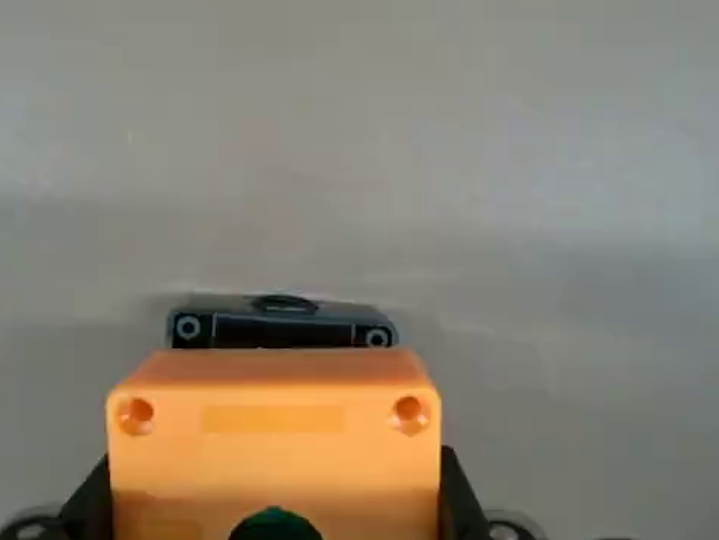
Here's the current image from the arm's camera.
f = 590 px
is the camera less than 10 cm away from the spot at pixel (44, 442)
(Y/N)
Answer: N.
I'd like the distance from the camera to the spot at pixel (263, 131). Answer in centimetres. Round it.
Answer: About 20 cm.
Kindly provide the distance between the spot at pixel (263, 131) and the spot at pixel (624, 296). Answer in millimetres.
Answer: About 142 mm.
